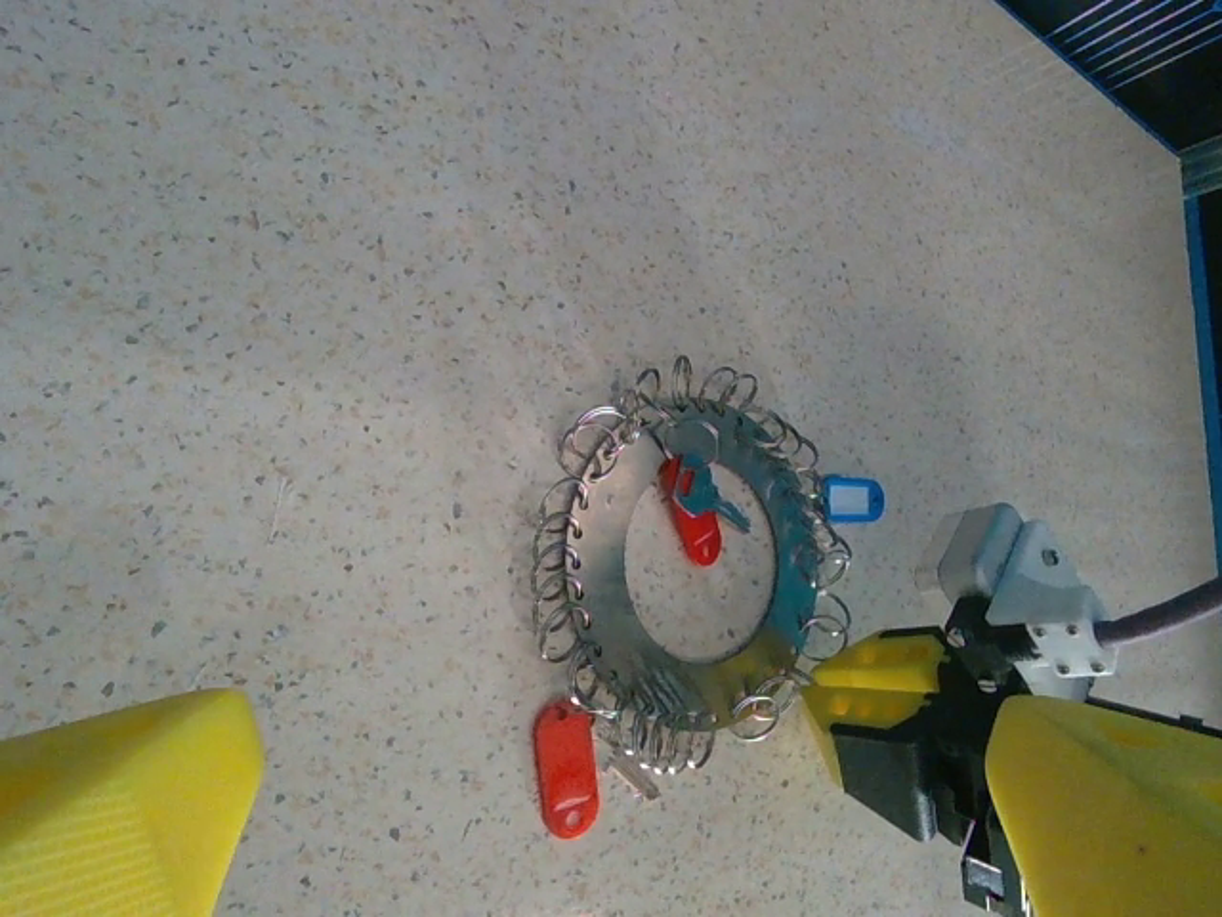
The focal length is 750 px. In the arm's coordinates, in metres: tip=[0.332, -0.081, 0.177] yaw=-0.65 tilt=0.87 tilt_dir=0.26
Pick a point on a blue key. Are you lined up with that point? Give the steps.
Blue key: pixel (695, 488)
Going straight down, the gripper lands at: (306, 644)
Gap right in the picture ≈ 0.149 m
Gap up in the picture ≈ 0.059 m
Picture right, in the arm's axes = (cos(yaw), sin(yaw)) = (cos(-0.65), sin(-0.65)) = (0.796, -0.605)
Picture up, in the arm's axes = (-sin(yaw), cos(yaw)) = (0.605, 0.796)
Move = gap right × picture right + gap up × picture up = 0.149 × (0.796, -0.605) + 0.059 × (0.605, 0.796) = (0.154, -0.043) m
Target = tip + move = (0.332, -0.081) + (0.154, -0.043) = (0.486, -0.124) m
Distance to move = √(0.154² + (-0.043)²) = 0.160 m
Lined up (within 0.02 m)? 0.160 ≥ 0.02, so no
